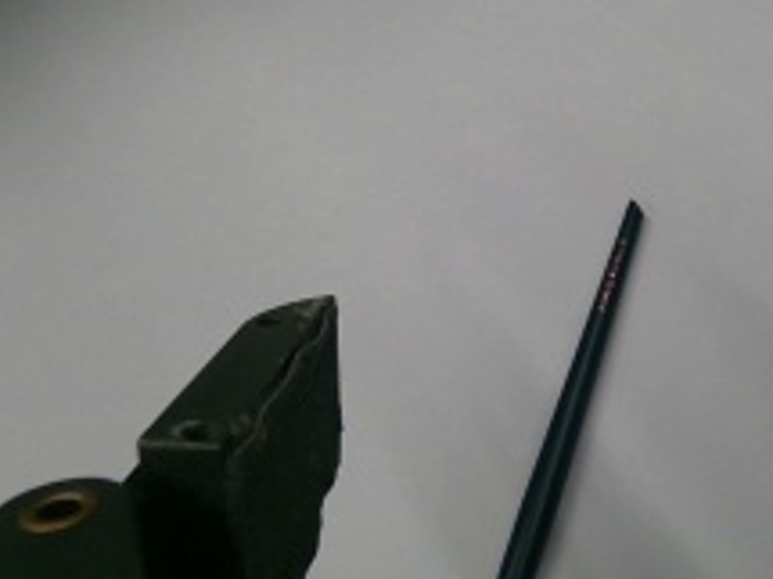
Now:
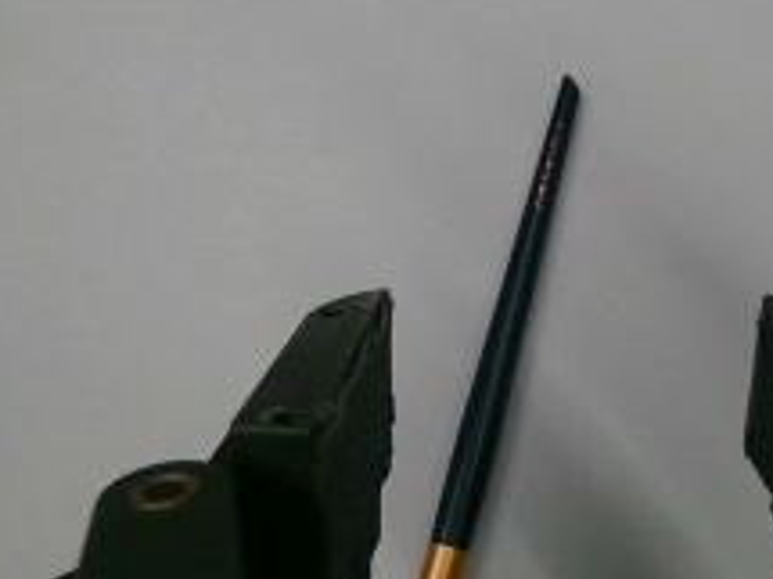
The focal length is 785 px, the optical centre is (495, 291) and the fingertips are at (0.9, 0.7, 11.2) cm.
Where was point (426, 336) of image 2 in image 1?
[491, 424]
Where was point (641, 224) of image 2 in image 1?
[707, 321]
